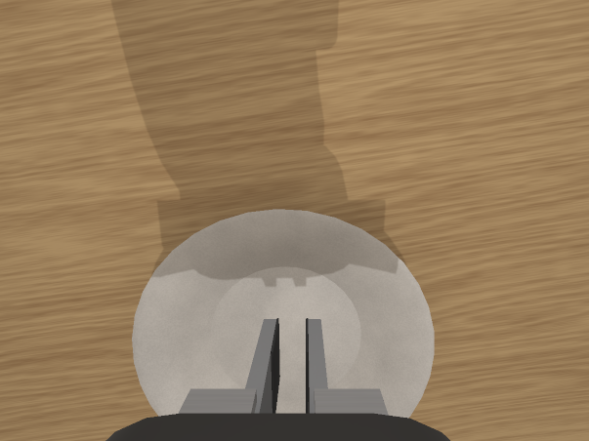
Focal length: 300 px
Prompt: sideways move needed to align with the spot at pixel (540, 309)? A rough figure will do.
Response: Right: 0.13 m.

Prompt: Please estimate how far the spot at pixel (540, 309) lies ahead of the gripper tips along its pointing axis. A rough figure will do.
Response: Approx. 0.05 m.

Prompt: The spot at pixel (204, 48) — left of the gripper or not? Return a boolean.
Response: True

